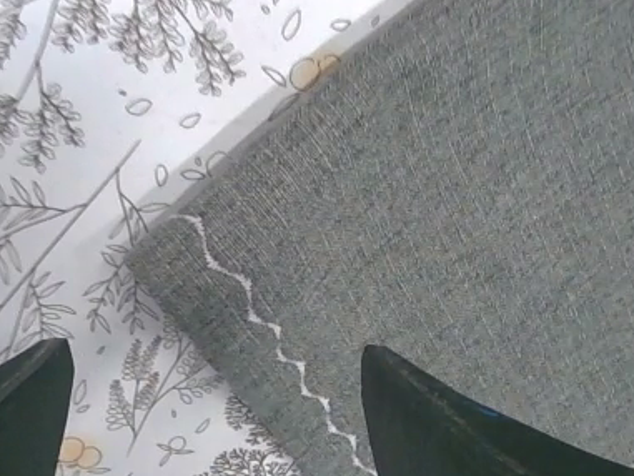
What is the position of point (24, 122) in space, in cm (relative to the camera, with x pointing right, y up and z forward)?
(-8.0, 3.2, 17.2)

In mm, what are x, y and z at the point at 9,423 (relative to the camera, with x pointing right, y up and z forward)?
(-50, -30, 100)

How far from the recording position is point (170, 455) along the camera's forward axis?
21.8 centimetres

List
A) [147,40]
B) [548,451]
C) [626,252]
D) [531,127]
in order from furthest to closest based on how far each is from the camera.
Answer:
[626,252] → [531,127] → [147,40] → [548,451]

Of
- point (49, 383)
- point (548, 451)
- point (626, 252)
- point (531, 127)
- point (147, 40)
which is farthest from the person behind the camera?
point (626, 252)

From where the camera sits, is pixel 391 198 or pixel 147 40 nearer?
pixel 147 40

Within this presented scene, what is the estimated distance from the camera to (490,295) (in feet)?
0.799

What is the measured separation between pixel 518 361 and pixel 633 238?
0.061m

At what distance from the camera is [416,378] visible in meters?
0.121

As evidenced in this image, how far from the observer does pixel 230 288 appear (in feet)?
0.681

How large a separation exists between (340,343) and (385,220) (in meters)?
0.045

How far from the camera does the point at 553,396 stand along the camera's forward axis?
0.269m

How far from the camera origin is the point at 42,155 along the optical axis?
176 mm

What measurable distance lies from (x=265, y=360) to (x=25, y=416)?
0.117 m

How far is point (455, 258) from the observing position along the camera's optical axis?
0.234m

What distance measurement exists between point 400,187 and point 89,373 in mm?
117

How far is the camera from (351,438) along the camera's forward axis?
9.52 inches

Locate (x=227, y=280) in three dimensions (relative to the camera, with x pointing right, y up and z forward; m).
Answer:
(-0.029, -0.014, 0.206)

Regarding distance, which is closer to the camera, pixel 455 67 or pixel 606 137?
pixel 455 67

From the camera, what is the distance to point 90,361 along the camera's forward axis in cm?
19.8

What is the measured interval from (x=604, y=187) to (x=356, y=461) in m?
0.133

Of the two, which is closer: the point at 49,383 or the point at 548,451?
the point at 548,451
